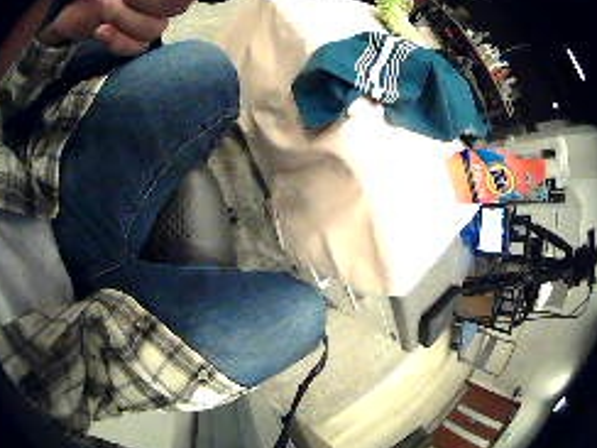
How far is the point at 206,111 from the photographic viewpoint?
202mm

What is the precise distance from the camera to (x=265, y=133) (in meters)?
0.38

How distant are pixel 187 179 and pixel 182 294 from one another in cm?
19.1

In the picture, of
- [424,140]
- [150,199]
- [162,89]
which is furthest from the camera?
[424,140]

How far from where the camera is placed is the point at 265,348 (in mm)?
216

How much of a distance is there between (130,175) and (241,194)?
1.849 feet

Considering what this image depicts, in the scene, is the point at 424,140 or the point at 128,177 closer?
the point at 128,177

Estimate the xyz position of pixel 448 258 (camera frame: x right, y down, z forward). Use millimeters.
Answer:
(311, 69, 315)

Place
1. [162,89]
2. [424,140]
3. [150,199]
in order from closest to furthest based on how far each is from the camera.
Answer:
1. [162,89]
2. [150,199]
3. [424,140]

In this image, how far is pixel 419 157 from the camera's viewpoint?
27.4 cm

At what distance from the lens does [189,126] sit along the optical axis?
19.3cm

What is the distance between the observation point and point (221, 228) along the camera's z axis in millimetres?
320

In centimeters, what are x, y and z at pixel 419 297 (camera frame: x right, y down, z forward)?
(21.6, 12.8, 28.0)

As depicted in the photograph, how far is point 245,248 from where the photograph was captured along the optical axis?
26.99 inches

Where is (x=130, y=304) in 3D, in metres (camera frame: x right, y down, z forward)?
(-0.190, 0.093, 0.148)

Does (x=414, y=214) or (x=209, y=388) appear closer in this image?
(x=209, y=388)

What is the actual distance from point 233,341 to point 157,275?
0.14 metres

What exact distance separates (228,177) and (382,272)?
0.65m

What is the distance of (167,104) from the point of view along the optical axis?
0.15 meters

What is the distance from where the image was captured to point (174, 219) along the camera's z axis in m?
0.27

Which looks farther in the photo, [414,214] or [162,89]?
[414,214]

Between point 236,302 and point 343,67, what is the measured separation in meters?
0.34

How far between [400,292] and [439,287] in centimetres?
12.4
